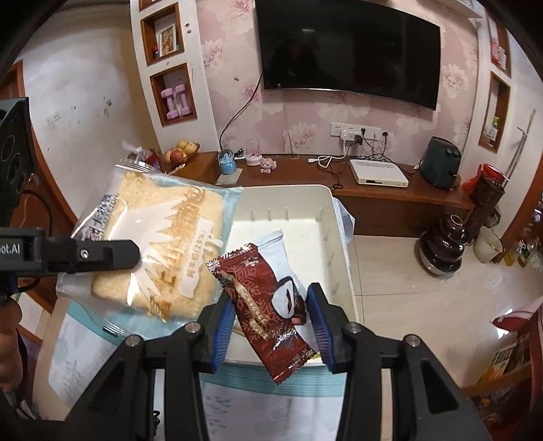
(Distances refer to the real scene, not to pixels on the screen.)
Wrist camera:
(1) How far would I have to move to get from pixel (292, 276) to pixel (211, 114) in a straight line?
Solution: Roughly 128.4 centimetres in a straight line.
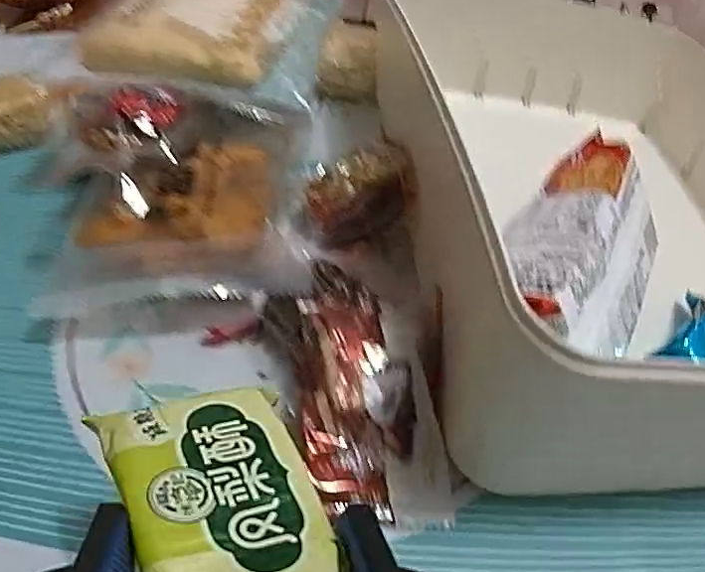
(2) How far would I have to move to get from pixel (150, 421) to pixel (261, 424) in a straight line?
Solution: Roughly 2.4 centimetres in a straight line.
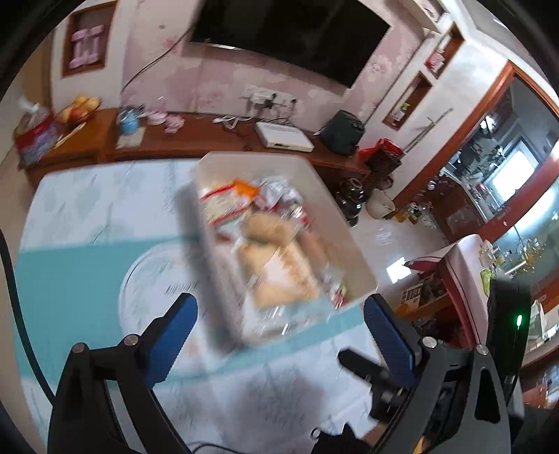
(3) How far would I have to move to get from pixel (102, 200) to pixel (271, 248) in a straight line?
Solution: Roughly 33.3 centimetres in a straight line.
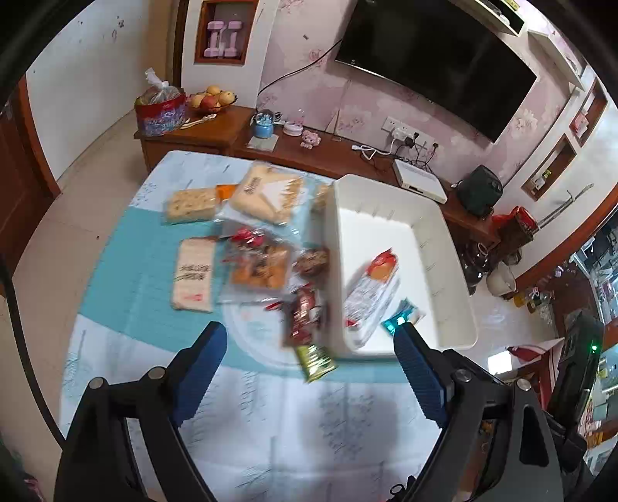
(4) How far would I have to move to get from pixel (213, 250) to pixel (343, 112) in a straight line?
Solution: Roughly 118.3 centimetres in a straight line.
